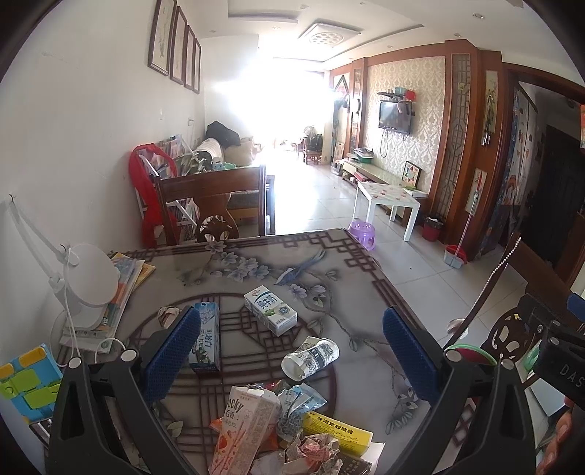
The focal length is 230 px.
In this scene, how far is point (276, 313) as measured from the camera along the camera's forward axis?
0.420 meters

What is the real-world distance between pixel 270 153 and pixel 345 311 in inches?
202.31

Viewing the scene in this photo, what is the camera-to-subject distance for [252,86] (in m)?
2.879

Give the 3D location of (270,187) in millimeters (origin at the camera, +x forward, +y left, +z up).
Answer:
(2007, 209, 541)

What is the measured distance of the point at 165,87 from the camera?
115.1 centimetres

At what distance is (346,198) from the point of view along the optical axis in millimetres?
3105

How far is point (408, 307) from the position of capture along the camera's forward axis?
47.8 centimetres

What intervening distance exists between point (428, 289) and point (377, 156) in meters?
2.561

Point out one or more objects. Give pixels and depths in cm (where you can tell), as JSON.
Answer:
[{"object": "white lamp", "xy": [88, 281]}, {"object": "pink Pocky box", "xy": [243, 424], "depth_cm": 20.4}, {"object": "white milk carton", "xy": [271, 309], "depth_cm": 42.9}, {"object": "tipped paper cup", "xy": [311, 358], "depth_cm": 33.4}, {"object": "patterned table", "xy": [329, 285], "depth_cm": 54.7}, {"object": "colourful block toy", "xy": [26, 384]}]

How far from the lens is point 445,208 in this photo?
2104 mm

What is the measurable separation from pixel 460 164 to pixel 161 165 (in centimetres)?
258.1

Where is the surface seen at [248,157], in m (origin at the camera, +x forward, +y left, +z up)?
(3.079, 0.656, 1.302)

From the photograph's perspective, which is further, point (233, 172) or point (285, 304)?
point (233, 172)

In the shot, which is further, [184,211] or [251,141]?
[251,141]

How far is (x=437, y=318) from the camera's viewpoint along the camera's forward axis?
1303 millimetres

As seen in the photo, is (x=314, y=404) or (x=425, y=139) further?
(x=425, y=139)

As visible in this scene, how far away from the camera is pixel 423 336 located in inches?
3.09

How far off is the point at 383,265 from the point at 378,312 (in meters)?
1.490
